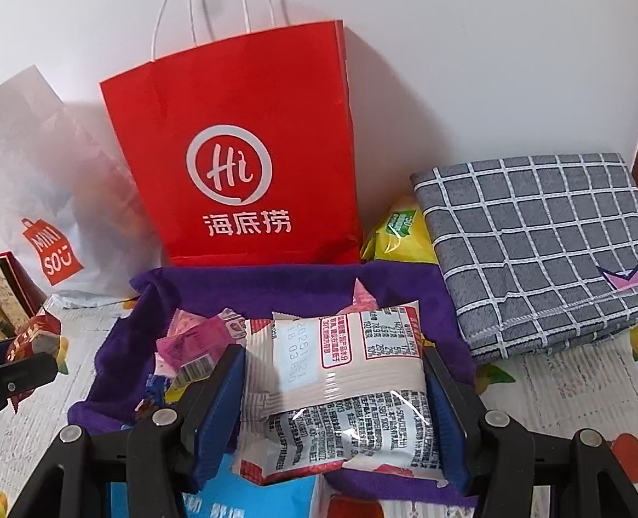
(1) Distance of the pale snack packet at (341, 386) from camera < 8 inches?
[1] Yes
[2] No
Solution: 1
(2) is the spot at pixel (334, 337) behind the purple cloth at (412, 288) depth-wise
[1] Yes
[2] No
Solution: 2
(3) Need depth of the spot at pixel (491, 196) from the camera.
[1] 13.6 inches
[2] 7.1 inches
Solution: 1
(4) How much farther from the viewer is the spot at pixel (365, 219) than the spot at pixel (125, 450)?
[1] 36.7 inches
[2] 23.5 inches
[3] 15.0 inches
Solution: 3
(5) Could you estimate how far the spot at pixel (264, 254) is from the camera?
[1] 23.9 inches
[2] 14.3 inches
[3] 5.1 inches
[4] 8.5 inches
Solution: 2
(6) Tell me if the spot at pixel (179, 137) is nearer to the camera than 20 inches.
[1] No
[2] Yes
Solution: 2
(7) What depth does the camera see the spot at pixel (411, 386) at?
[1] 1.7 inches
[2] 2.4 inches
[3] 3.5 inches
Solution: 3
